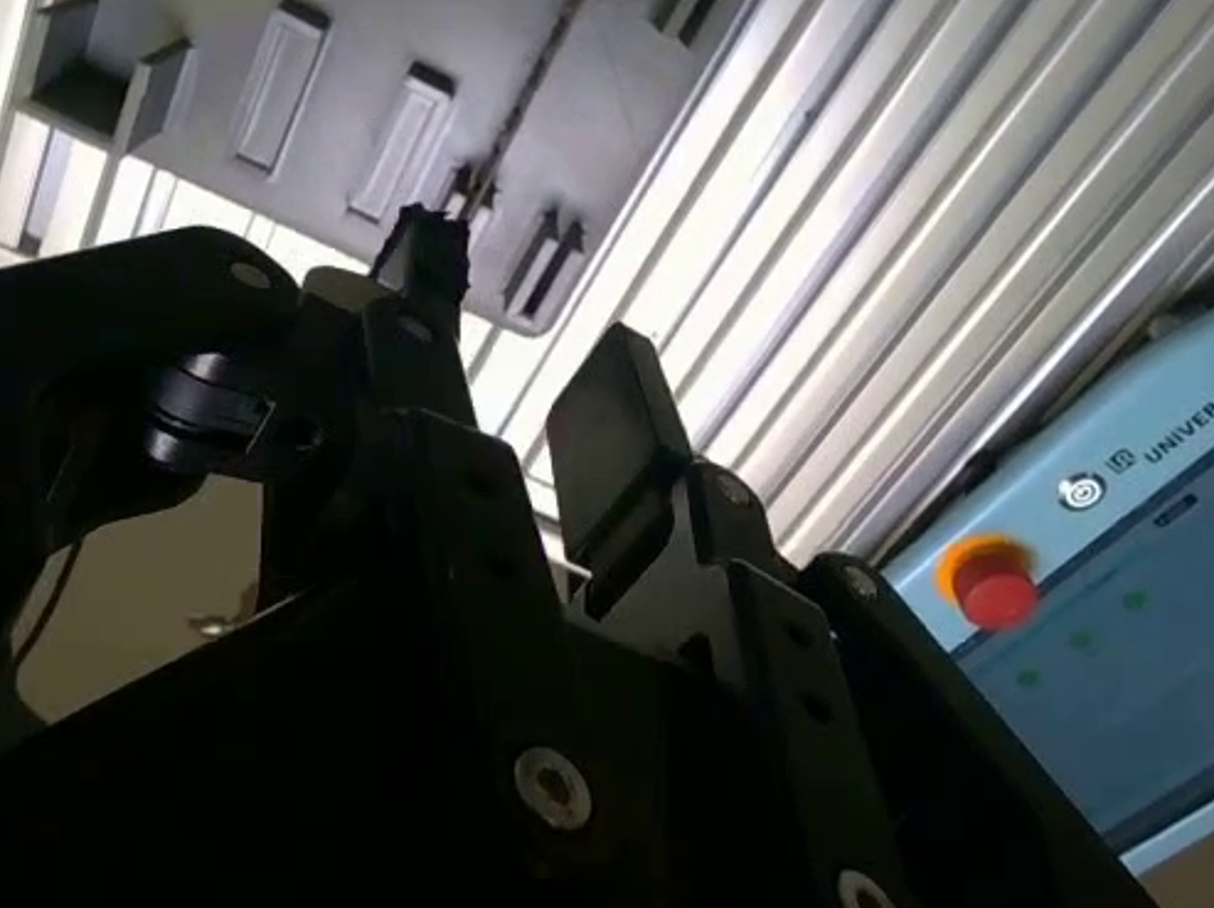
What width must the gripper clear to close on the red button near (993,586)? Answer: Just about 28 mm.
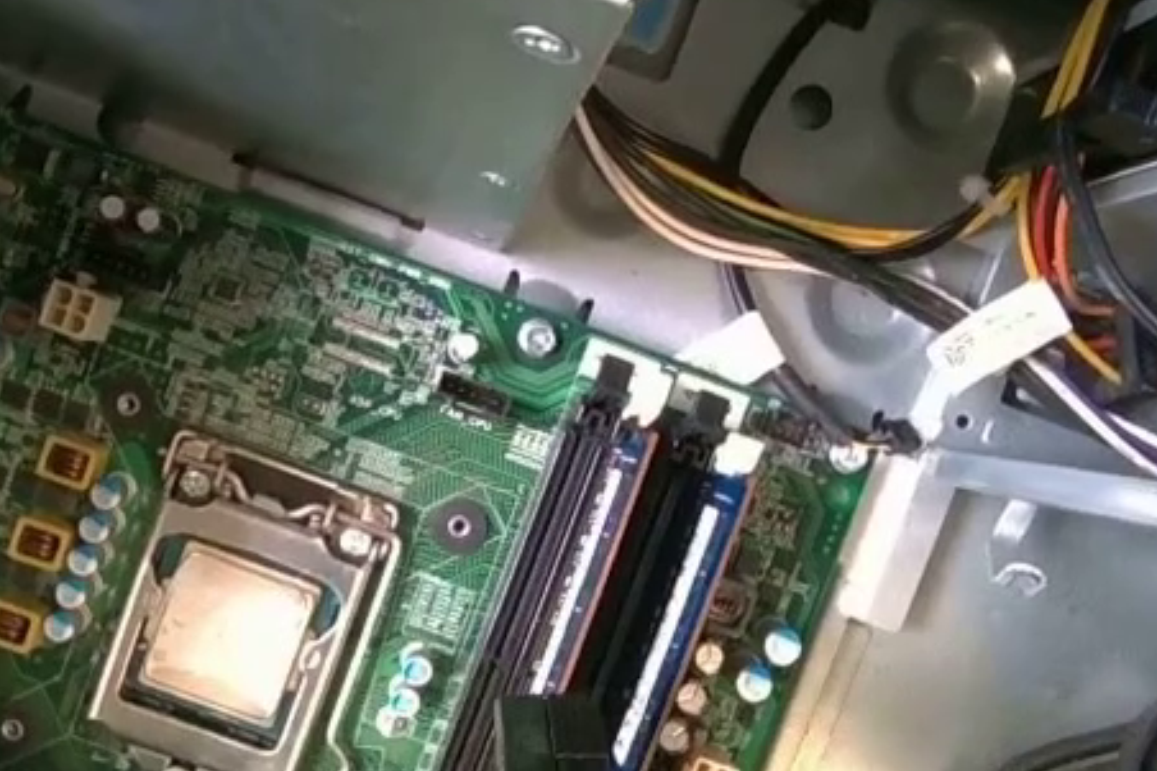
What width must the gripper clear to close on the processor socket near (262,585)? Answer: Just about 50 mm.
